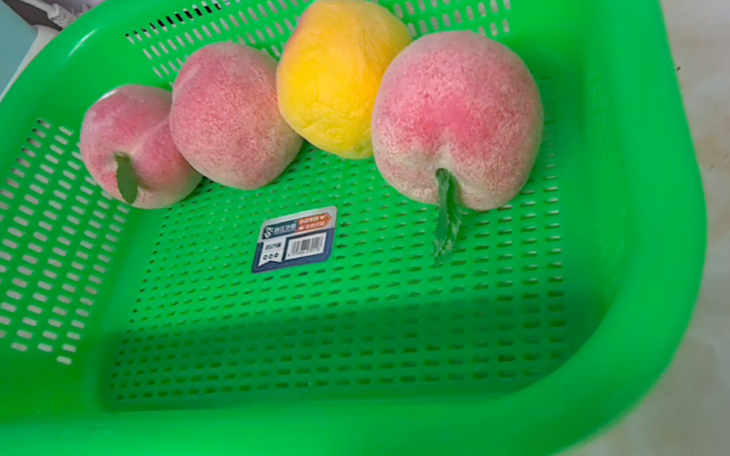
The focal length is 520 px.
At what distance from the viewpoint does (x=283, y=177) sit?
0.358 metres

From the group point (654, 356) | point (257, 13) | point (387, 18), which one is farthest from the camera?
point (257, 13)

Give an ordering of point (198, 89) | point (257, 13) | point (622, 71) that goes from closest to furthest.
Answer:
point (622, 71), point (198, 89), point (257, 13)

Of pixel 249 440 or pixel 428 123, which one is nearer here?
pixel 249 440

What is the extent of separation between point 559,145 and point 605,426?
0.178 meters

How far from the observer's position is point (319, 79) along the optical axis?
27.3 cm

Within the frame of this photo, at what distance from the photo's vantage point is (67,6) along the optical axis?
64.7cm

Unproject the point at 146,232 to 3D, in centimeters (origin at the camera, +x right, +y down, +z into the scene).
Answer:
(-14.8, 0.5, 39.8)

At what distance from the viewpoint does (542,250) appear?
240 millimetres

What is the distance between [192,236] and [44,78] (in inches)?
5.14

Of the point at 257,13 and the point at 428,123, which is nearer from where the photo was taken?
the point at 428,123

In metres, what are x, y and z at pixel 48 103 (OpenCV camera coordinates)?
(-0.198, -0.073, 0.382)

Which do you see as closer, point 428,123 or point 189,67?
point 428,123

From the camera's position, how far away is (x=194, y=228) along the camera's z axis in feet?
1.247

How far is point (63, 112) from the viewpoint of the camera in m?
0.386

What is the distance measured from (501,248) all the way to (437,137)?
2.55 inches

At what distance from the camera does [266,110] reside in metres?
0.312

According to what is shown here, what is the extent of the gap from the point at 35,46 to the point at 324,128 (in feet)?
1.428

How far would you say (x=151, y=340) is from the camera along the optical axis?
1.128 feet

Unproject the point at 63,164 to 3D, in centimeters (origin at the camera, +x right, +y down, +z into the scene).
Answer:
(-19.0, -3.6, 37.9)

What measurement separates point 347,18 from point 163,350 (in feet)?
0.684

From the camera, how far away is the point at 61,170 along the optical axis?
0.377 metres

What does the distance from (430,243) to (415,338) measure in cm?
4.9
